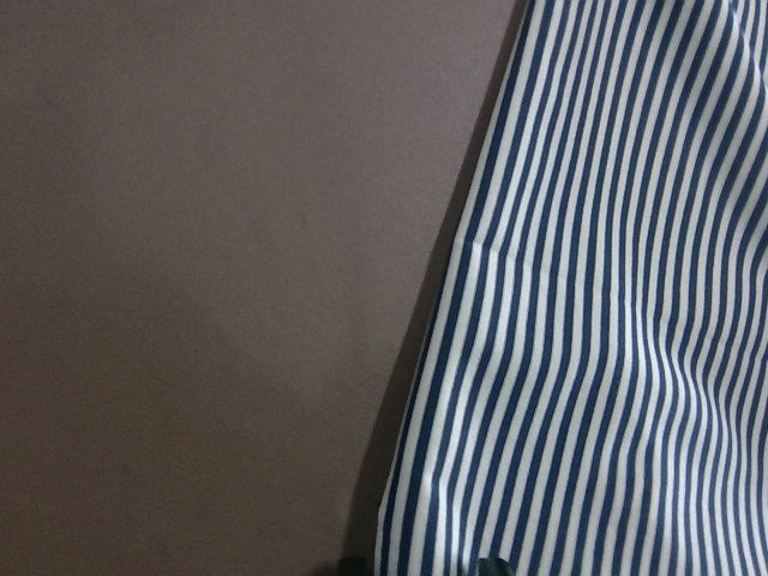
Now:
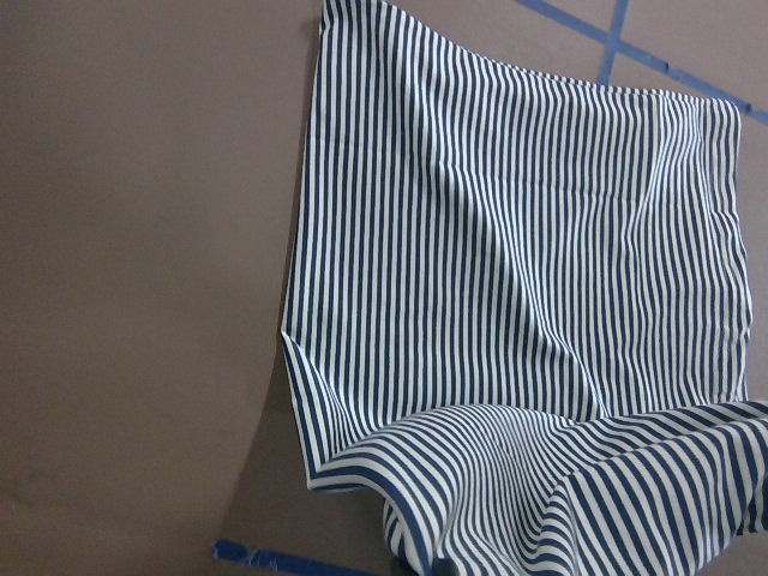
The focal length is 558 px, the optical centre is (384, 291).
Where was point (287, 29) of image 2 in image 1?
out of view
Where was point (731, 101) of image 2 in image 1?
out of view
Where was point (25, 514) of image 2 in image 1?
out of view
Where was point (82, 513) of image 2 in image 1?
out of view
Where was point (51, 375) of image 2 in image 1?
out of view
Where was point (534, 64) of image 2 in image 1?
out of view
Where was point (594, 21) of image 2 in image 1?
out of view
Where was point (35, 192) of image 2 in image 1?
out of view
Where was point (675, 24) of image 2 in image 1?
out of view
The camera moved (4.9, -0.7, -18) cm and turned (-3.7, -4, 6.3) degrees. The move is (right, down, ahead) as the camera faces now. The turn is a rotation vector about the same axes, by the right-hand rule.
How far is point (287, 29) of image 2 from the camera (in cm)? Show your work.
Match in image 1: out of view, so can't triangulate
Estimated depth ~ 35.0 cm
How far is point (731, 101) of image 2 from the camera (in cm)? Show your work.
Match in image 1: out of view, so can't triangulate
Estimated depth ~ 43.1 cm
